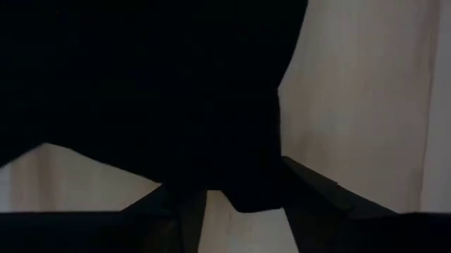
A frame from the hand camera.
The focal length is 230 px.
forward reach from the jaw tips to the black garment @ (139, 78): 1 inch
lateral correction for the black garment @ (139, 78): left
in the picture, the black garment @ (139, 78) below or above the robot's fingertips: above
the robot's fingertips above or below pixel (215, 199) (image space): above
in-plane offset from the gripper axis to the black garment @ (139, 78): 2.2 inches to the left, 1.5 inches up
